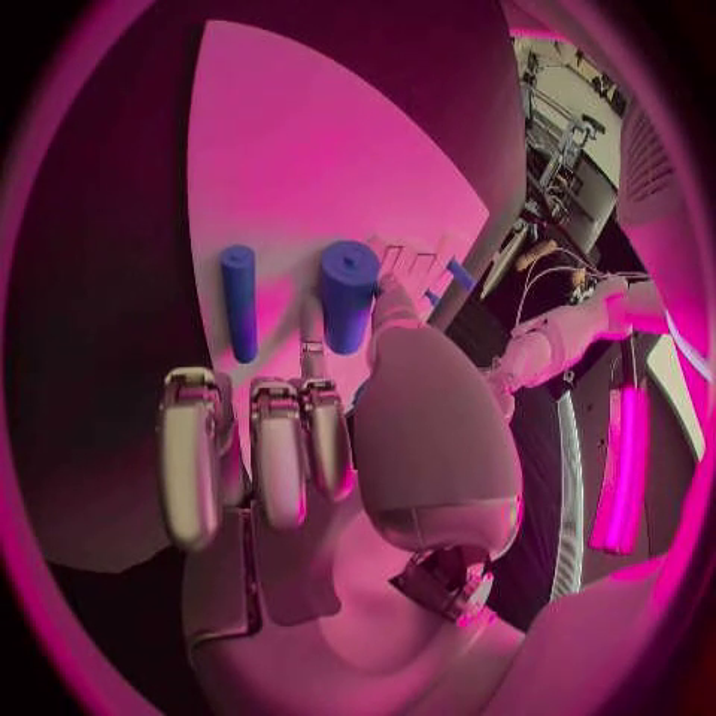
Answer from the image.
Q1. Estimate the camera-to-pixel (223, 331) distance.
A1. 9.6 cm

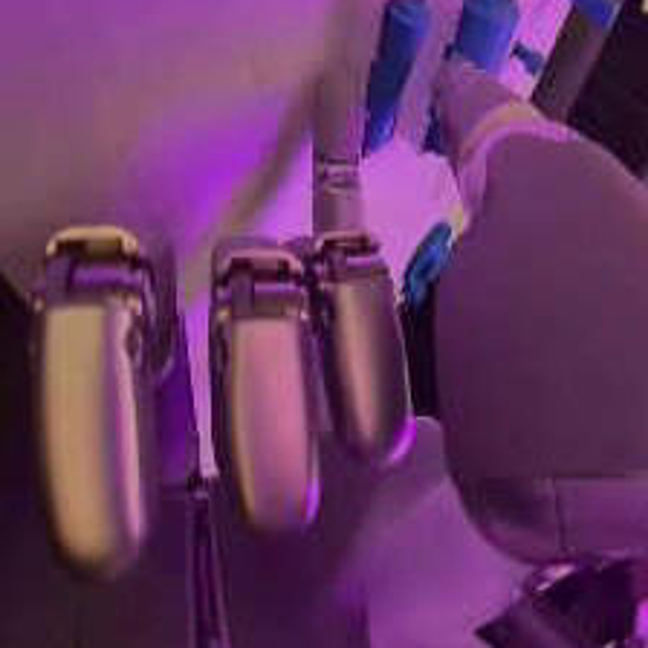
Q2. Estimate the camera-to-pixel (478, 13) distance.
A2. 10.4 cm

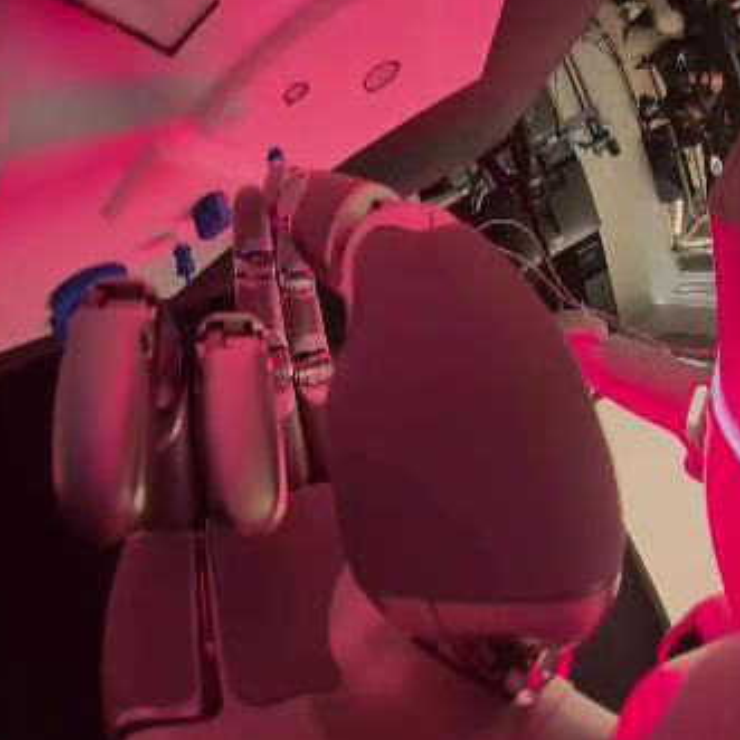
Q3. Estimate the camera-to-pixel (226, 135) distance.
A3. 11.1 cm

